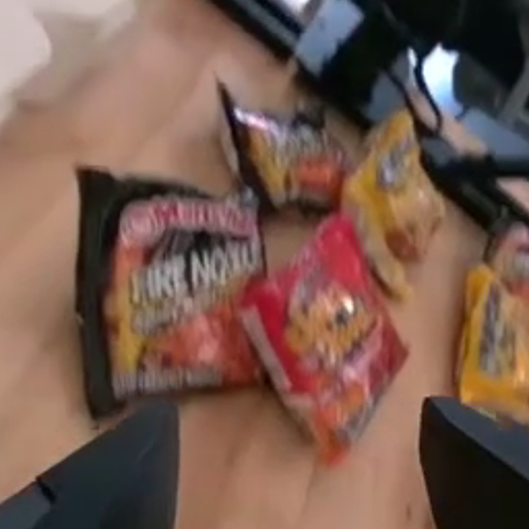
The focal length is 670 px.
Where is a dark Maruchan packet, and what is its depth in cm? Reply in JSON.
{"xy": [170, 257], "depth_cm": 36.5}
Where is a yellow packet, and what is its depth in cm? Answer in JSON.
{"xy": [389, 195], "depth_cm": 54.3}
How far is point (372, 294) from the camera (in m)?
0.470
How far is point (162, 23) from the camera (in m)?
0.602
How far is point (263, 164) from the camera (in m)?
0.503
